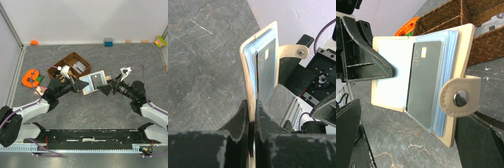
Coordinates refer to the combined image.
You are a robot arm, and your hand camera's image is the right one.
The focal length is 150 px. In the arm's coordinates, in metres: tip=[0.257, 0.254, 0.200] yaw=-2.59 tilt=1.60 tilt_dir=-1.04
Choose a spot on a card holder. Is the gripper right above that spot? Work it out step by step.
Card holder: pixel (401, 71)
Going straight down, the gripper lands at: (417, 111)
Error right in the picture ≈ -0.013 m
Error up in the picture ≈ 0.057 m
Picture right, in the arm's axes = (cos(yaw), sin(yaw)) = (cos(-2.59), sin(-2.59)) = (-0.852, -0.524)
Picture up, in the arm's axes = (-sin(yaw), cos(yaw)) = (0.524, -0.852)
Move = error right × picture right + error up × picture up = -0.013 × (-0.852, -0.524) + 0.057 × (0.524, -0.852) = (0.041, -0.042) m
New position = tip + move = (0.257, 0.254) + (0.041, -0.042) = (0.298, 0.212) m
Distance to move = √(0.041² + (-0.042)²) = 0.059 m
Lined up (within 0.02 m)? 0.059 ≥ 0.02, so no
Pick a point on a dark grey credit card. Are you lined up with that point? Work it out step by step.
Dark grey credit card: pixel (423, 84)
Going straight down, the gripper lands at: (417, 111)
Error right in the picture ≈ 0.017 m
Error up in the picture ≈ 0.019 m
Picture right, in the arm's axes = (cos(yaw), sin(yaw)) = (cos(-2.59), sin(-2.59)) = (-0.852, -0.524)
Picture up, in the arm's axes = (-sin(yaw), cos(yaw)) = (0.524, -0.852)
Move = error right × picture right + error up × picture up = 0.017 × (-0.852, -0.524) + 0.019 × (0.524, -0.852) = (-0.005, -0.025) m
New position = tip + move = (0.257, 0.254) + (-0.005, -0.025) = (0.252, 0.229) m
Distance to move = √((-0.005)² + (-0.025)²) = 0.025 m
Lined up (within 0.02 m)? 0.025 ≥ 0.02, so no
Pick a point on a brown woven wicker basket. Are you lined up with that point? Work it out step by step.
Brown woven wicker basket: pixel (500, 38)
Going straight down, the gripper lands at: (417, 111)
Error right in the picture ≈ 0.124 m
Error up in the picture ≈ 0.164 m
Picture right, in the arm's axes = (cos(yaw), sin(yaw)) = (cos(-2.59), sin(-2.59)) = (-0.852, -0.524)
Picture up, in the arm's axes = (-sin(yaw), cos(yaw)) = (0.524, -0.852)
Move = error right × picture right + error up × picture up = 0.124 × (-0.852, -0.524) + 0.164 × (0.524, -0.852) = (-0.020, -0.205) m
New position = tip + move = (0.257, 0.254) + (-0.020, -0.205) = (0.237, 0.049) m
Distance to move = √((-0.020)² + (-0.205)²) = 0.206 m
Lined up (within 0.02 m)? 0.206 ≥ 0.02, so no
